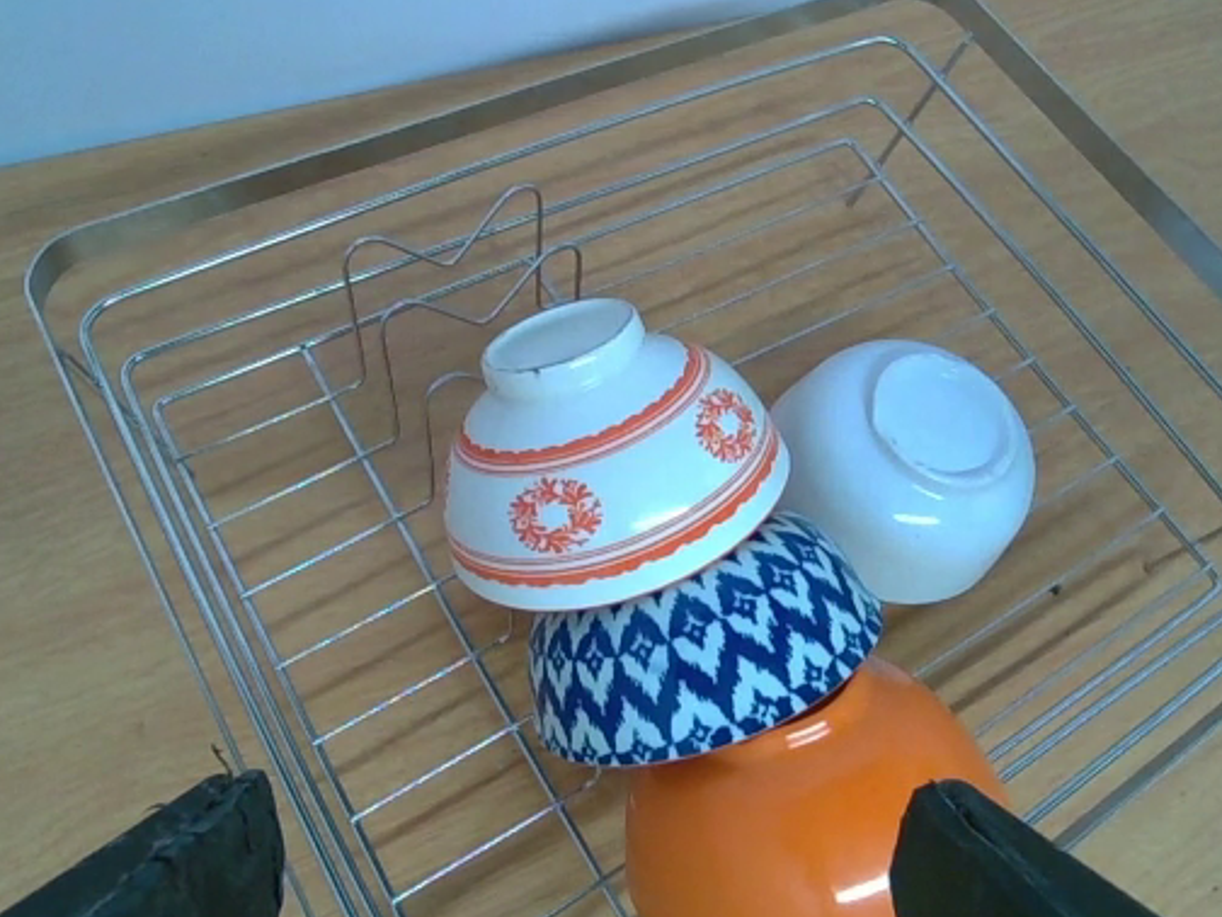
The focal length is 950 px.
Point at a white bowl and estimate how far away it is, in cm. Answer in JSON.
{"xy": [912, 454], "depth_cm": 34.8}
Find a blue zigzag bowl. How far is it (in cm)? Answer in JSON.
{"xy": [670, 673], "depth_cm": 25.8}
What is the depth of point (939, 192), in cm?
52.1
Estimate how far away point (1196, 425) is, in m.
0.48
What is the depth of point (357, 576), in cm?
37.8
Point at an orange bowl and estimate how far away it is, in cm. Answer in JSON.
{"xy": [757, 840], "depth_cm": 24.7}
